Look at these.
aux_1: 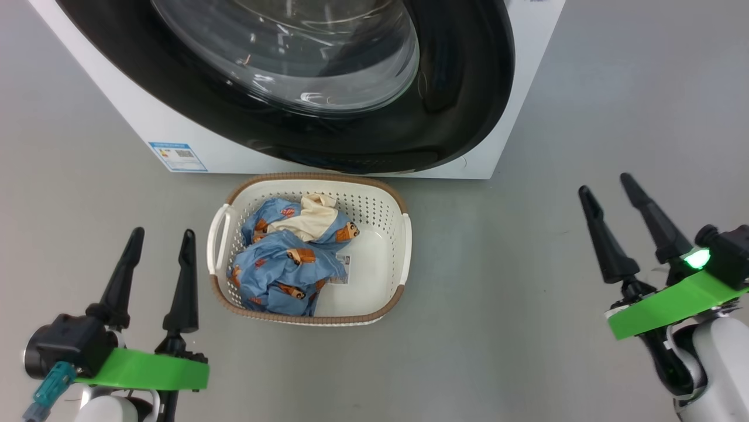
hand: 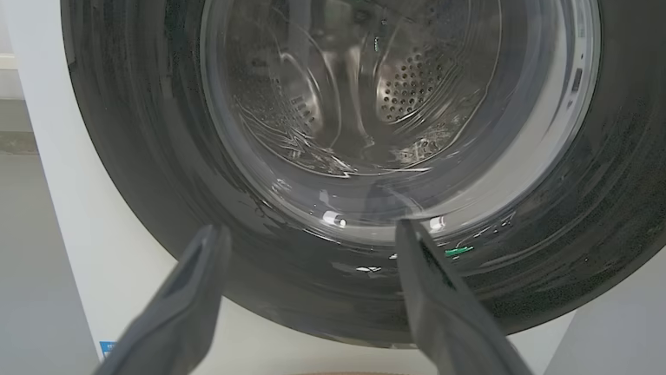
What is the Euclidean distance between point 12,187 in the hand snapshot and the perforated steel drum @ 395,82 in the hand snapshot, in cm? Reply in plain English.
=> About 94.3 cm, straight-line.
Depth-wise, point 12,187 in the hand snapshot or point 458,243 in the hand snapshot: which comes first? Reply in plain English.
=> That's point 458,243 in the hand snapshot.
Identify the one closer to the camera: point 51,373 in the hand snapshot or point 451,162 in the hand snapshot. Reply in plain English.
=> Should be point 451,162 in the hand snapshot.
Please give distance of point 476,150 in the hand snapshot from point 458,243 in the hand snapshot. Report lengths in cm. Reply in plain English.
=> Approximately 8.9 cm.
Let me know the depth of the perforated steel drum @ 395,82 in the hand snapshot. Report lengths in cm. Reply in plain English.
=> 38.8 cm, roughly.
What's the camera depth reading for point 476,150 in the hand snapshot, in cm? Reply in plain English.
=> It's 40.9 cm away.
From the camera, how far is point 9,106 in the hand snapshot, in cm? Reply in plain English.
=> 115.0 cm or so.
